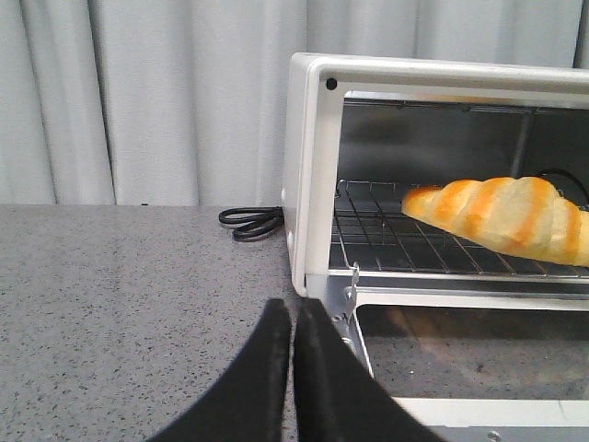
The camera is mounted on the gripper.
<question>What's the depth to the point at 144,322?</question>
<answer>approx. 0.364 m</answer>
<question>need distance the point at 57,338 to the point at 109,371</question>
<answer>approx. 0.062 m</answer>
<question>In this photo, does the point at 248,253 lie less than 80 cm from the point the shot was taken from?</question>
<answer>yes</answer>
